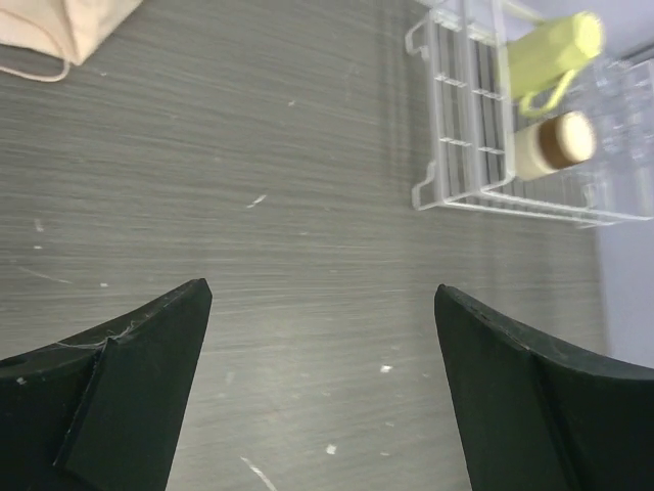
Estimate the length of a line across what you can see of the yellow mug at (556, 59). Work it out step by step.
True span ≈ 8.5 cm
Opposite edges: (536, 26), (570, 82)
Span in the image = √((570 − 536)² + (82 − 26)²) = 66 px
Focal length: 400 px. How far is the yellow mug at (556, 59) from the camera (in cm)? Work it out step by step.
Depth = focal length × true span / span in the image = 400 × 8.5 / 66 = 51.5 cm
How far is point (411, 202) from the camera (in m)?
0.516
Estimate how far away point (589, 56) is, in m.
0.492
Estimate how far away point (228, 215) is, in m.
0.393
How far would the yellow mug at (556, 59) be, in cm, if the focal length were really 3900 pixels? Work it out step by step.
Depth = focal length × true span / span in the image = 3900 × 8.5 / 66 = 502.3 cm
